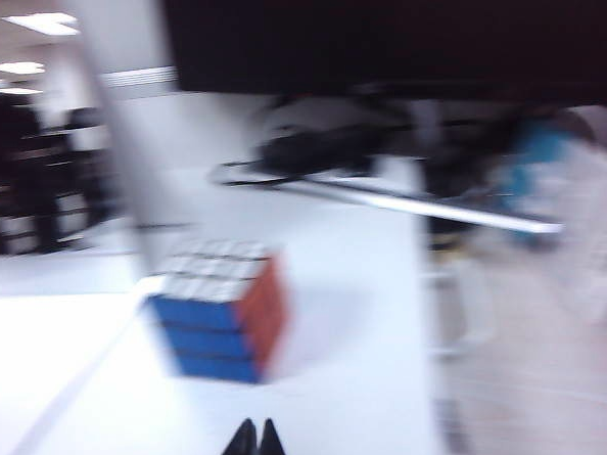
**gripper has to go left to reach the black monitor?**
nope

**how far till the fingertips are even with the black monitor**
approximately 0.315 m

